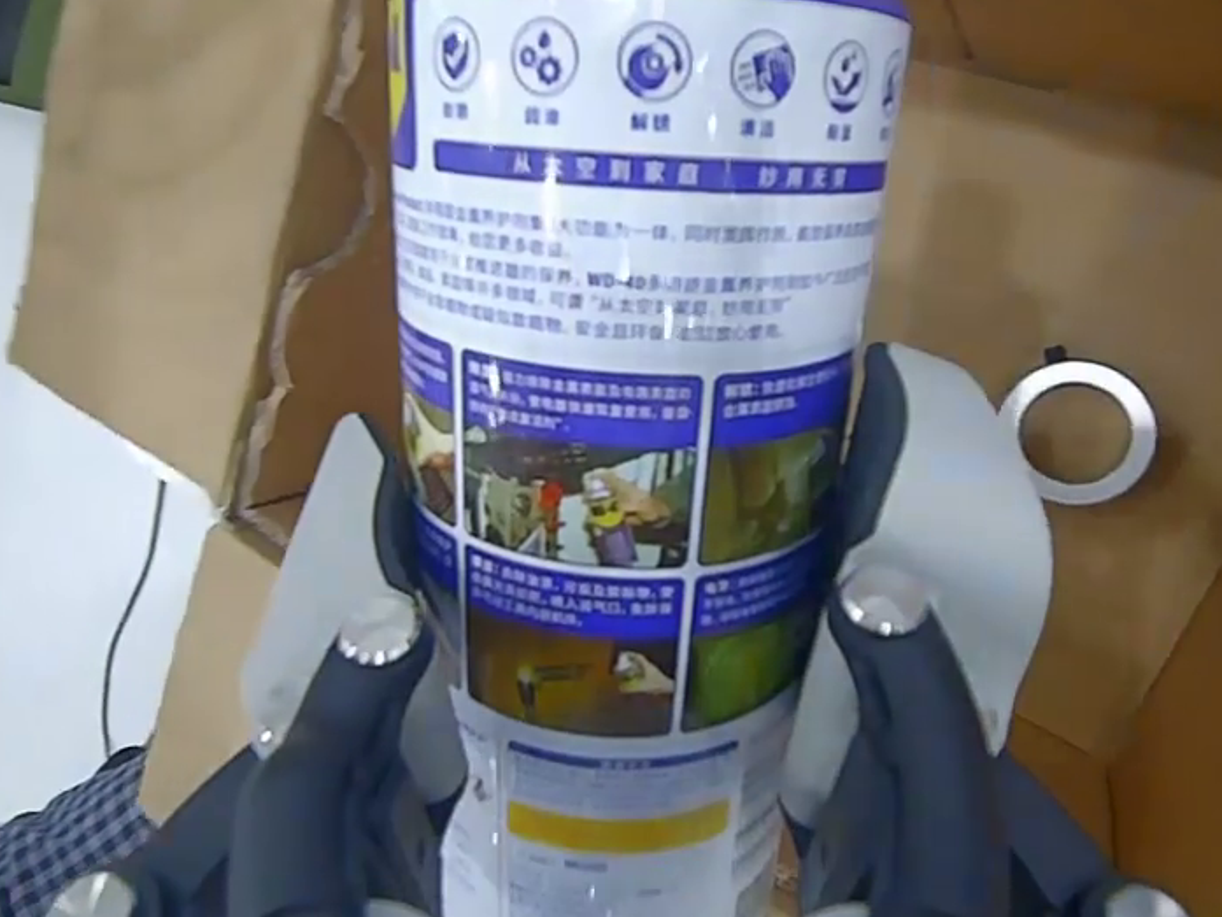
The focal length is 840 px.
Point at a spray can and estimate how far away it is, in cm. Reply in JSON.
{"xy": [651, 32], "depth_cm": 8.0}
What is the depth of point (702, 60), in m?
0.08
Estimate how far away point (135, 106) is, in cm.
27.8
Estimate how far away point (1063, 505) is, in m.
0.30
